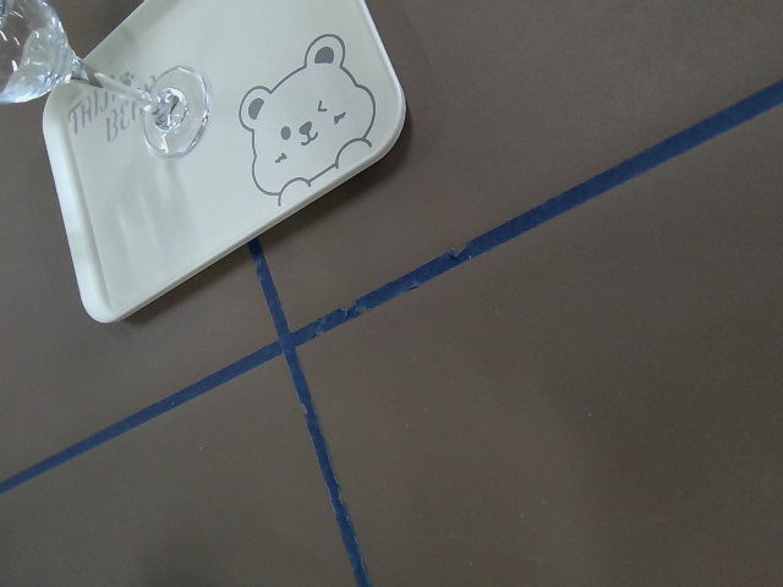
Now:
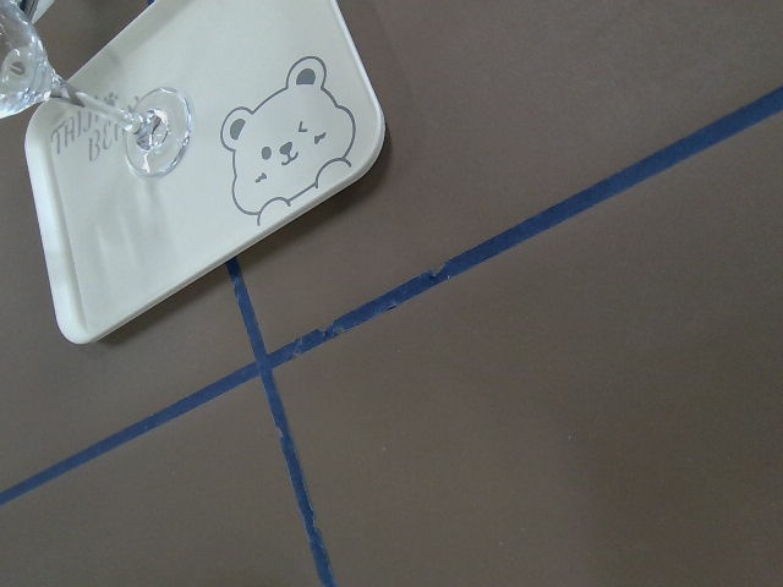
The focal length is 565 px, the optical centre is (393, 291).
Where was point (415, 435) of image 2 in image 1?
[437, 412]
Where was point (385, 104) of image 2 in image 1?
[406, 83]
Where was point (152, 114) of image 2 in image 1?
[169, 94]
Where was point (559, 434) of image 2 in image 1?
[580, 411]
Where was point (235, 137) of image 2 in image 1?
[254, 117]
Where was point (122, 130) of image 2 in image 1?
[140, 110]
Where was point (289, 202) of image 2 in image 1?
[309, 182]
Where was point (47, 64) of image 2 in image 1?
[67, 46]
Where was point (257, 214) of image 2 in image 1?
[278, 195]
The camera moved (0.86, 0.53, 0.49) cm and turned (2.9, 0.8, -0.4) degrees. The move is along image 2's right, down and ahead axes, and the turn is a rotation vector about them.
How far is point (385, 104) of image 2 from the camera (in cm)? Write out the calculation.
In image 1: (406, 83)
Lens distortion: small
Without the rotation = (406, 83) rotated by (-2.9, -0.8, 0.4) degrees = (399, 115)
Disparity in x = 399 - 385 = 14 px
Pixels from centre = 399 - 393 = 6 px
Depth = (focal length × move right - pixels from centre × move ahead) / disparity = (565 × 0.86 - 6 × 0.49) / 14 = (485.9 - 2.94) / 14 = 482.96 / 14 = 34.5 cm
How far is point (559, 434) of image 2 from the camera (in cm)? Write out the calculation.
In image 1: (580, 411)
Lens distortion: small
Without the rotation = (580, 411) rotated by (-2.9, -0.8, 0.4) degrees = (573, 442)
Disparity in x = 573 - 559 = 14 px
Pixels from centre = 573 - 393 = 180 px
Depth = (focal length × move right - pixels from centre × move ahead) / disparity = (565 × 0.86 - 180 × 0.49) / 14 = (485.9 - 88.2) / 14 = 397.7 / 14 = 28.4 cm
